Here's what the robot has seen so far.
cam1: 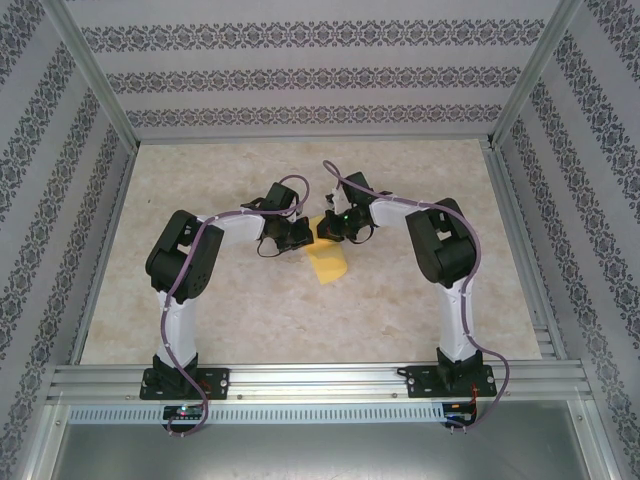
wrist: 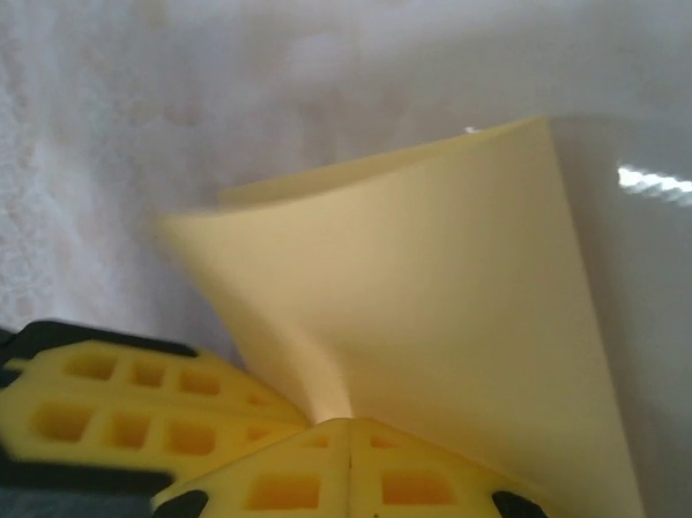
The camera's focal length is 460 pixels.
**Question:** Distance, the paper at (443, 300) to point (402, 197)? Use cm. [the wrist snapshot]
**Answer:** 1.7

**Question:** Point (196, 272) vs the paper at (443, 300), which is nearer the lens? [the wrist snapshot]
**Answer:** paper at (443, 300)

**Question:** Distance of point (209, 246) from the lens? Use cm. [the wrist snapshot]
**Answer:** 11.3

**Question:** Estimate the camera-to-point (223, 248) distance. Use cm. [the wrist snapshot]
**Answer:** 10.9

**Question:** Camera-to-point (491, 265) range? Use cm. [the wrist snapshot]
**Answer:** 6.3

